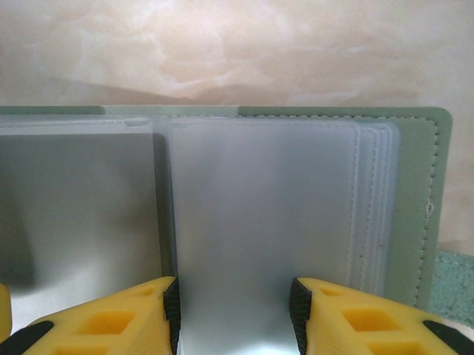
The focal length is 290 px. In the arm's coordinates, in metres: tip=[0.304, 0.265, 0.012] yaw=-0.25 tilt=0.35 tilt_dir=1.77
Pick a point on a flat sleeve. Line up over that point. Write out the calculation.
Flat sleeve: pixel (252, 214)
Spot straight below the gripper: (239, 290)
Error right in the picture ≈ 0.004 m
Error up in the picture ≈ 0.027 m
Picture right, in the arm's axes = (cos(yaw), sin(yaw)) = (cos(-0.25), sin(-0.25)) = (0.969, -0.247)
Picture up, in the arm's axes = (-sin(yaw), cos(yaw)) = (0.247, 0.969)
Move = error right * picture right + error up * picture up = 0.004 * (0.969, -0.247) + 0.027 * (0.247, 0.969) = (0.011, 0.025) m
New position = tip + move = (0.304, 0.265) + (0.011, 0.025) = (0.315, 0.290) m
Length of the move = sqrt(0.011^2 + 0.025^2) = 0.027 m
Already lined up (within 0.02 m)? 0.027 >= 0.02, so no
